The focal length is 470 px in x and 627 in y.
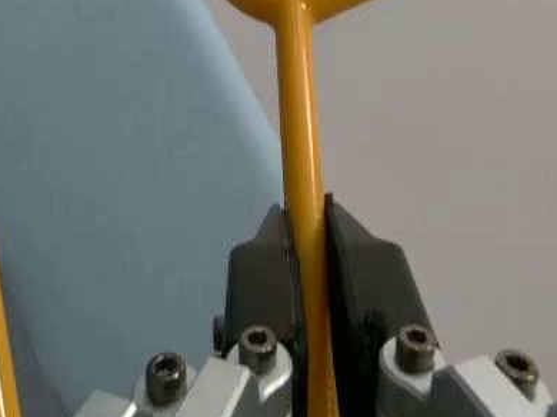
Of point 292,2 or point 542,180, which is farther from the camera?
point 542,180

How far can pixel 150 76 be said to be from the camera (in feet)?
2.04

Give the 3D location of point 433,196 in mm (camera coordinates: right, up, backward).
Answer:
(210, 12, -638)

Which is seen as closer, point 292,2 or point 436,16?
point 292,2

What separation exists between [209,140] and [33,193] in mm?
238

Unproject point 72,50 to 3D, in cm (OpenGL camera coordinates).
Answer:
(-28.1, 16.1, -62.8)

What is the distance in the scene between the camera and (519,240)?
2.061 feet

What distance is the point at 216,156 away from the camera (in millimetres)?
610

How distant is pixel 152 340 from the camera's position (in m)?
0.58

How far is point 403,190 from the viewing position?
2.098ft

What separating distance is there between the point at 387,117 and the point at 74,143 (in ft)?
1.39

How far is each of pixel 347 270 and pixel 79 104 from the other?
0.60 m

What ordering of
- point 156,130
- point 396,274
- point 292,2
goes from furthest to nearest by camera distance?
point 156,130 > point 292,2 > point 396,274

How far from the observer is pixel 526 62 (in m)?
0.65

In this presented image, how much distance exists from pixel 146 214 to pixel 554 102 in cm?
56.3

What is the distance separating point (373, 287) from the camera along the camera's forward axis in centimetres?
10.4

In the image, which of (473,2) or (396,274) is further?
(473,2)

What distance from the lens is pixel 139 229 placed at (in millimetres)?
599

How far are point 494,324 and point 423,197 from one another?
15.7cm

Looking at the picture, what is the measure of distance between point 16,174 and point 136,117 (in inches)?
6.77

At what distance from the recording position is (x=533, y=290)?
62.0 cm

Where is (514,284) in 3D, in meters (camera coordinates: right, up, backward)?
(0.315, -0.077, -0.622)

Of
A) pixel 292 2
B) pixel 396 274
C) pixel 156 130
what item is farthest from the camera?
pixel 156 130
